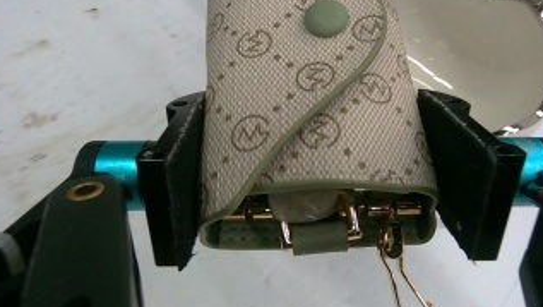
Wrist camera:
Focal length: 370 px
**I'm wondering how far point column 326, row 213 is from the key pouch near column 310, row 96.**
1.2in

**Depth of the bowl near column 477, row 45 from the viewer?**
7.9in

**At what distance from the camera does the key pouch near column 310, row 96 appear?**
3.7in

**Which lies at the greater depth: point column 314, row 278 or point column 326, row 213?**
point column 314, row 278

**Point column 144, row 45 farther than point column 382, row 227 by?**
8.0in

